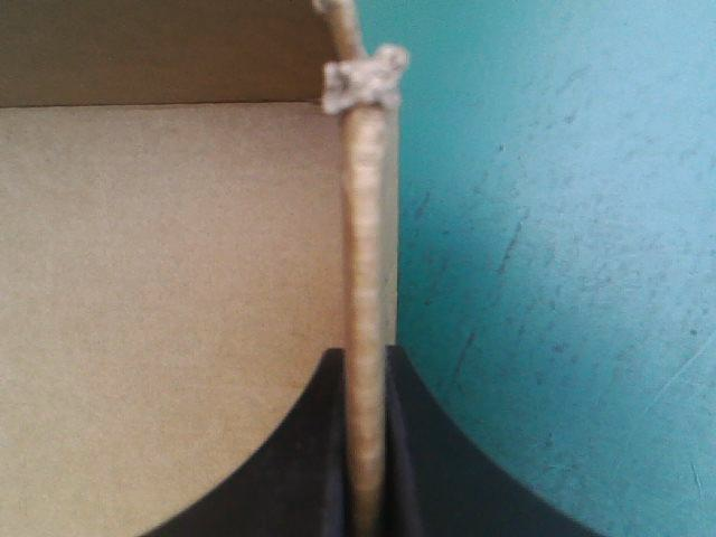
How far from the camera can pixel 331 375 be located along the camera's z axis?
10.4 cm

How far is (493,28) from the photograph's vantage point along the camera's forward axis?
0.27 metres

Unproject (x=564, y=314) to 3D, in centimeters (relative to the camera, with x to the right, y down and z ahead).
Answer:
(9.0, 3.1, 24.1)

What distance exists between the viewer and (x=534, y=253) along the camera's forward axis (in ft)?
0.82

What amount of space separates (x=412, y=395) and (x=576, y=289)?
0.17 m

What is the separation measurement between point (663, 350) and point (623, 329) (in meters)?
0.02

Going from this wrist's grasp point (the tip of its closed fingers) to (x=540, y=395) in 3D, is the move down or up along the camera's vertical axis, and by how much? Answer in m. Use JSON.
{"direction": "down", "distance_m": 0.034}

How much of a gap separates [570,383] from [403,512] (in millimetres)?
195

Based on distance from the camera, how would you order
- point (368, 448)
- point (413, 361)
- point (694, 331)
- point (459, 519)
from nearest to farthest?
point (459, 519) < point (368, 448) < point (694, 331) < point (413, 361)

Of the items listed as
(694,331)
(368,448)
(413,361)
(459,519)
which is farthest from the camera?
(413,361)

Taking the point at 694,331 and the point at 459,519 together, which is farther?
the point at 694,331

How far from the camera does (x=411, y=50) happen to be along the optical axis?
0.938ft

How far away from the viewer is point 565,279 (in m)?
0.24

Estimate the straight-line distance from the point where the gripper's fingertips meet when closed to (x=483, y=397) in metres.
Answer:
0.14

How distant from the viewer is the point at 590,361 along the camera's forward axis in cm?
23.5

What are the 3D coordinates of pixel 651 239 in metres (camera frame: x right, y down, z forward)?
(0.123, -0.001, 0.233)

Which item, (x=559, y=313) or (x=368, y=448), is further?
(x=559, y=313)

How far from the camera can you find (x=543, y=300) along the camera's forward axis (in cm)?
24.5

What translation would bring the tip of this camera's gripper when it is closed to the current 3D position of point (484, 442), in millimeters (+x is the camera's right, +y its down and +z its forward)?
(55, 56, 123)

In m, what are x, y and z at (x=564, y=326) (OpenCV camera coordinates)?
(0.090, 0.036, 0.240)

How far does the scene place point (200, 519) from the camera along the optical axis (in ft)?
0.20

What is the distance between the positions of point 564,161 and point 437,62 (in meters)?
0.08

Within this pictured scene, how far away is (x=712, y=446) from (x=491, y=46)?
0.20m

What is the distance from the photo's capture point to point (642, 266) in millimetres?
233

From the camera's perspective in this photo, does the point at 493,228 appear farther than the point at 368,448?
Yes

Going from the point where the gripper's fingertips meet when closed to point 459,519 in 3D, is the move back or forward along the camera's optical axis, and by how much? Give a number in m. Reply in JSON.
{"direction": "back", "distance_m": 0.060}
